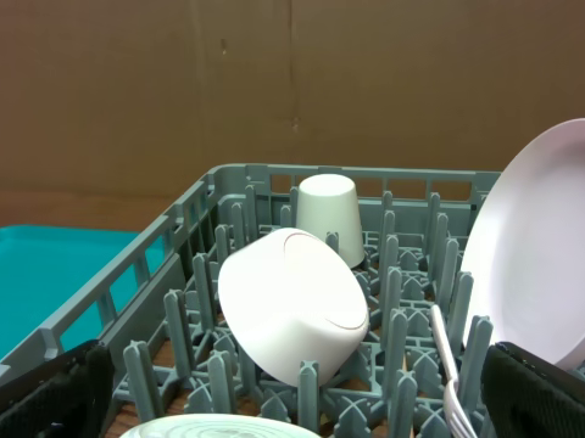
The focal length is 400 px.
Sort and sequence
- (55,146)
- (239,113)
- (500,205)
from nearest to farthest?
(500,205)
(239,113)
(55,146)

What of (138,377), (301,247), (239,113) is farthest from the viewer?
(239,113)

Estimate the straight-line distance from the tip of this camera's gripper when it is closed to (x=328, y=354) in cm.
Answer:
16.9

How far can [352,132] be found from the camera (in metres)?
0.580

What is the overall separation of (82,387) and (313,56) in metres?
0.540

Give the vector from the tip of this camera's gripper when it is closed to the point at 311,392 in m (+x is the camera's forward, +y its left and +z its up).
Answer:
(0.139, -0.010, -0.068)

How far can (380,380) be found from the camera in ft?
1.008

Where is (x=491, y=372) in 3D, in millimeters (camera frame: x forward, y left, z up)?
(91, -46, -36)

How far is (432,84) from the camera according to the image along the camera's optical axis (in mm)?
530

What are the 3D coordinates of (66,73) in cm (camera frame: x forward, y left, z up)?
(64.1, 36.7, 23.7)

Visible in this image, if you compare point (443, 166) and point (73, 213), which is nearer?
point (443, 166)

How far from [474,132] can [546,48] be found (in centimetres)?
12.8

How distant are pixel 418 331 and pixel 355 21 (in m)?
0.400

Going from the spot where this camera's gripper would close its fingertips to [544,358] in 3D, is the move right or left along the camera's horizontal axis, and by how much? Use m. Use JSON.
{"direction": "right", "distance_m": 0.148}

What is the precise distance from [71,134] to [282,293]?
61.1 cm

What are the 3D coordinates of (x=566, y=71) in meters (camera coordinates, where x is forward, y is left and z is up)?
(0.490, -0.346, 0.187)

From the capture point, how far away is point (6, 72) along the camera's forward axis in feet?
2.176

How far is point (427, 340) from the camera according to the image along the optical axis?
337 mm

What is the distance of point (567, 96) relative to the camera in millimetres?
501

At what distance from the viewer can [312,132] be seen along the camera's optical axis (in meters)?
0.593

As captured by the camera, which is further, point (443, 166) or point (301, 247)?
point (443, 166)

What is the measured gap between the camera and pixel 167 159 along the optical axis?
0.667 meters

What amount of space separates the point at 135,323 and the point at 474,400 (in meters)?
0.260

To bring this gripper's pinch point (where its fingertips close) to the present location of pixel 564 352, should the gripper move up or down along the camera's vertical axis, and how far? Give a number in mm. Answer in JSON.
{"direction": "down", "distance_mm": 38}

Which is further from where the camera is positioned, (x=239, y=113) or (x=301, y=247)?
(x=239, y=113)

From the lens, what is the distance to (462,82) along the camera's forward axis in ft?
1.708

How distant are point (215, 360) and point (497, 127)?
488 mm
